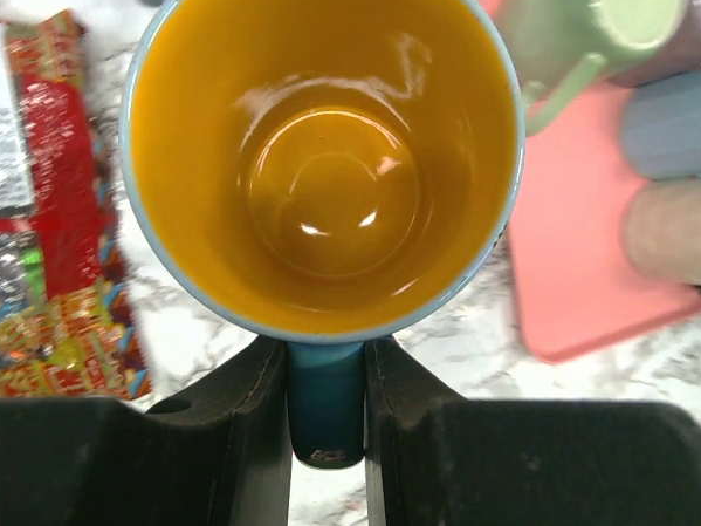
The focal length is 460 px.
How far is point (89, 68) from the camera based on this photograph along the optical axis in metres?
0.267

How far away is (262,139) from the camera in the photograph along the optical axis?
14.3 cm

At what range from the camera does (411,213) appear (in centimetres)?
14.7

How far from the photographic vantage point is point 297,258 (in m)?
0.150

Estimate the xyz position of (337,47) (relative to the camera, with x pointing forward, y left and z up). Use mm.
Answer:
(119, 3, 56)

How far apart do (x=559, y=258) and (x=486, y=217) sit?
0.310m

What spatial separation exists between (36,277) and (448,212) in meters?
0.224

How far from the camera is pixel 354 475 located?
0.340 metres

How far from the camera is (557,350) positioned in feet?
1.258

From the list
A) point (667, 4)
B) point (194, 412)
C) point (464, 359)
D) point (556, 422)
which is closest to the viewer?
point (556, 422)

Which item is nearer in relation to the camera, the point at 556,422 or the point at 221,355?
the point at 556,422

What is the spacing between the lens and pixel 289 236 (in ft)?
0.490

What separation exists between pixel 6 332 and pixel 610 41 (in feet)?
1.230

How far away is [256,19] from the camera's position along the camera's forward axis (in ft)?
0.347

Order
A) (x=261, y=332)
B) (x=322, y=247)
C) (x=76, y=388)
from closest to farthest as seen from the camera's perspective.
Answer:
(x=261, y=332) → (x=322, y=247) → (x=76, y=388)

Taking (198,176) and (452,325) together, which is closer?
(198,176)

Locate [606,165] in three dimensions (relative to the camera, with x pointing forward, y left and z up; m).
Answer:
(0.384, -0.217, 0.082)

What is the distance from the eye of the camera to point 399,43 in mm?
112

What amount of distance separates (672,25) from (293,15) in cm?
28.6

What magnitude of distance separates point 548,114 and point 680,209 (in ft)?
0.478

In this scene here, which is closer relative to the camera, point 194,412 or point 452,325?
point 194,412

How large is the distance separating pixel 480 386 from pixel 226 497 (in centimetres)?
33.4

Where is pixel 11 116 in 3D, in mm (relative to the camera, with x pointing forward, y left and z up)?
(223, 167, 72)
